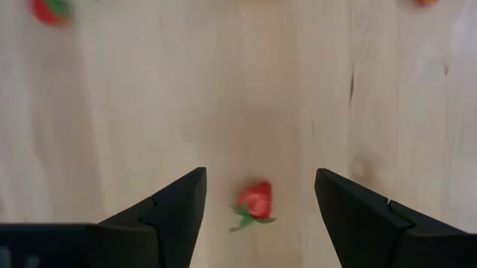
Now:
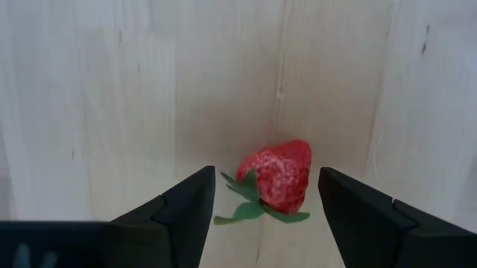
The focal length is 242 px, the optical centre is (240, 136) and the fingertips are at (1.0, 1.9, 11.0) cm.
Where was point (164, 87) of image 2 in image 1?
[192, 164]
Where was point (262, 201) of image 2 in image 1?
[251, 215]
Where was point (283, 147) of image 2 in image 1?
[257, 188]
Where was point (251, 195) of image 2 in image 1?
[246, 213]
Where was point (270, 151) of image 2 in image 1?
[251, 191]
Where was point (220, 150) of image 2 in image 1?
[226, 193]
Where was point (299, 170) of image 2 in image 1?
[267, 198]
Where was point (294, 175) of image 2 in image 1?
[265, 200]
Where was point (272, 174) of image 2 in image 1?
[254, 202]
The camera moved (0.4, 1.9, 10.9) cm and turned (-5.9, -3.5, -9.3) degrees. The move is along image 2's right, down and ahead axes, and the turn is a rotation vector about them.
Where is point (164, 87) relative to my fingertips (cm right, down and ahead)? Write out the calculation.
Same point in image 1: (192, 164)
Lens distortion: small
Without the rotation = (192, 164) rotated by (5.9, 3.5, 9.3) degrees = (206, 132)
Shift in y = 132 - 87 = 45 px
Pixels from centre = 132 - 136 = -4 px
Depth = (focal length × move down - pixels from centre × move ahead) / shift = (242 × 1.9 - (-4) × 10.9) / 45 = (459.8 - (-43.6)) / 45 = 503.4 / 45 = 11.2 cm
Right of the camera = (x - centre x) × depth / focal length = (164 - 240) × 11.2 / 242 = -3.5 cm
Down from the camera = (y - centre y) × depth / focal length = (87 - 136) × 11.2 / 242 = -2.3 cm
Offset = (right, down, depth) - fingertips = (-3.5, -2.3, 11.2) - (1.0, 1.9, 11.0) = (-4.5, -4.2, 0.2) cm
Is that point where the fingertips would close? no
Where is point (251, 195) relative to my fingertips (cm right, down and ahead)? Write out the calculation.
Same point in image 1: (246, 213)
Lens distortion: small
Without the rotation = (246, 213) rotated by (5.9, 3.5, 9.3) degrees = (250, 188)
Shift in y = 188 - 195 = -7 px, too small to triangulate
Depth ≈ 10.1 cm
Right of the camera = (x - centre x) × depth / focal length = (251 - 240) × 10.1 / 242 = 0.5 cm
Down from the camera = (y - centre y) × depth / focal length = (195 - 136) × 10.1 / 242 = 2.5 cm
Offset = (right, down, depth) - fingertips = (0.5, 2.5, 10.1) - (1.0, 1.9, 11.0) = (-0.5, 0.6, -0.9) cm
Is that point where the fingertips would close? yes
